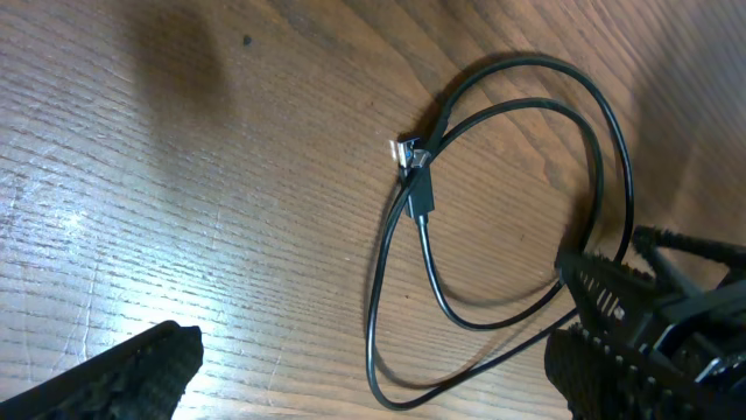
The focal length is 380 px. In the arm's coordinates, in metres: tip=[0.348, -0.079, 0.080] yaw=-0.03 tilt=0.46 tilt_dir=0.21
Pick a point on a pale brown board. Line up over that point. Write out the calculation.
Pale brown board: pixel (198, 168)
Spot straight below the gripper: (287, 222)
Error right in the picture ≈ -0.034 m
Error up in the picture ≈ 0.028 m
Picture right, in the arm's axes = (cos(yaw), sin(yaw)) = (cos(-0.03), sin(-0.03)) = (1.000, -0.030)
Picture up, in the arm's axes = (-sin(yaw), cos(yaw)) = (0.030, 1.000)
Move = error right * picture right + error up * picture up = -0.034 * (1.000, -0.030) + 0.028 * (0.030, 1.000) = (-0.033, 0.029) m
Target = tip + move = (0.348, -0.079) + (-0.033, 0.029) = (0.315, -0.050) m
Length of the move = sqrt((-0.033)^2 + 0.029^2) = 0.044 m
Lined up before the move (within 0.02 m)? 0.044 >= 0.02, so no
